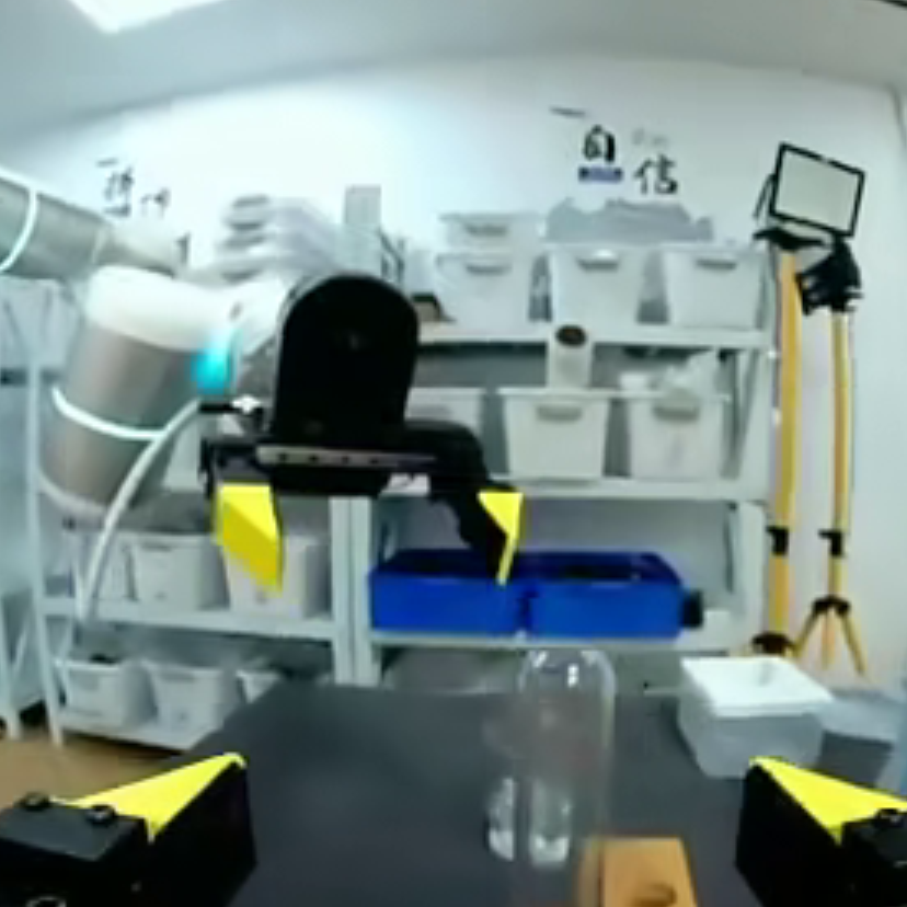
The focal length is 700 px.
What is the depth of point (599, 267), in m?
1.825
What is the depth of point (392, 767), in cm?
54.6
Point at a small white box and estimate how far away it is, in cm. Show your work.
Position in the image: (557, 428)
Endpoints: (507, 433), (606, 433)
Span in the image = 606 - 507 = 99 px
Real span ≈ 25.3 cm
Depth = focal length * real span / span in the image = 700 * 25.3 / 99 = 178.9 cm
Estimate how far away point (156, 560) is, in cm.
194.9
